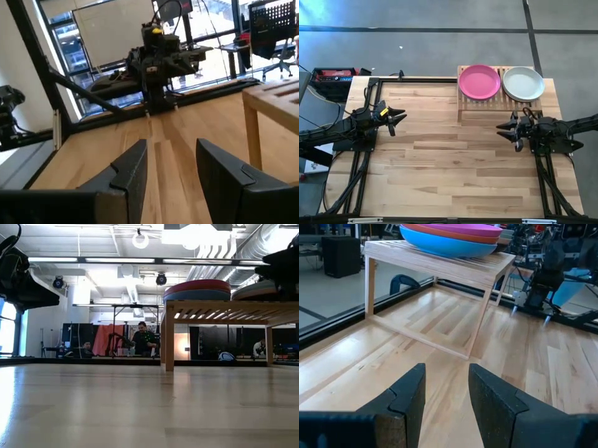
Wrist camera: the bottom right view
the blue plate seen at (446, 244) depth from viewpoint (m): 0.33
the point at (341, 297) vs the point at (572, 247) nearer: point at (572, 247)
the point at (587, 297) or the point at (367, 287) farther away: point at (587, 297)
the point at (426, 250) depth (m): 0.36
